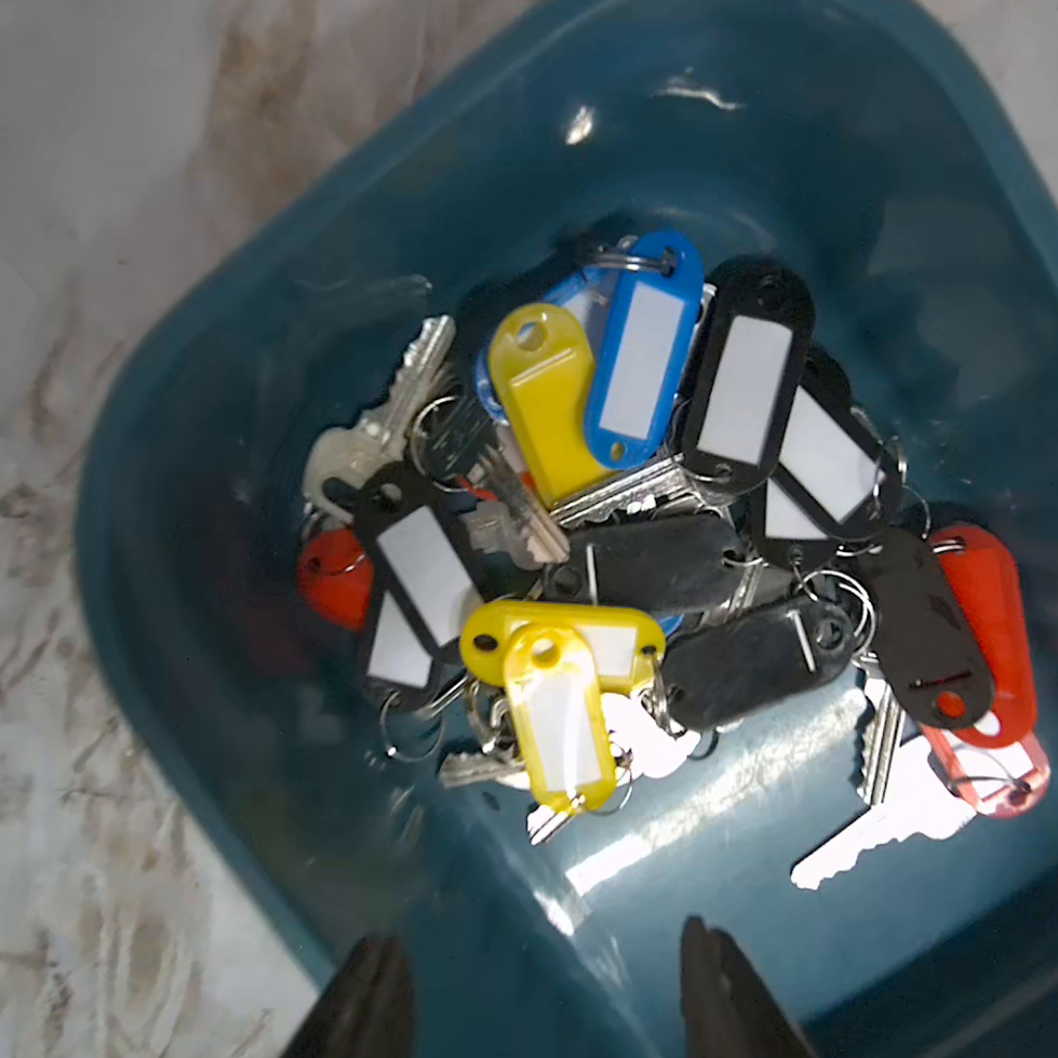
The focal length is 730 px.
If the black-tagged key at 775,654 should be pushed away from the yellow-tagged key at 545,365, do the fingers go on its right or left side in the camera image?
left
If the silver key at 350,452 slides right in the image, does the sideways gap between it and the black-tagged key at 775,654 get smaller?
yes
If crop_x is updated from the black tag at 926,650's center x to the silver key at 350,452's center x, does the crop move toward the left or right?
left
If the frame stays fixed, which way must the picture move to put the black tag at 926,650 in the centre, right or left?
left
